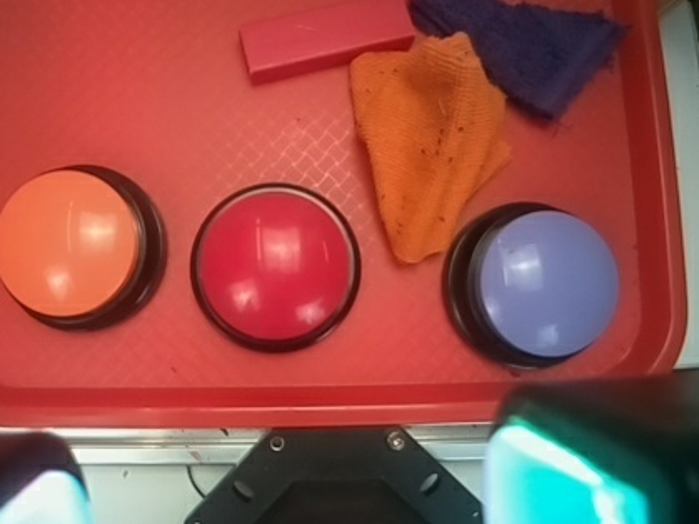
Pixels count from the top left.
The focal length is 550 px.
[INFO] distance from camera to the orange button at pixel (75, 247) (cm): 25.1
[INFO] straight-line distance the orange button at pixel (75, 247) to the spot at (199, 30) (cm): 14.2
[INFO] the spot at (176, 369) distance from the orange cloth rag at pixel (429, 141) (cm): 17.3
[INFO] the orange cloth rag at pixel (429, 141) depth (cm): 26.2
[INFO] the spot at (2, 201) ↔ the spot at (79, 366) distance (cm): 10.0
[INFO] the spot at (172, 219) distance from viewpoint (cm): 29.0
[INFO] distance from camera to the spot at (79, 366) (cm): 27.7
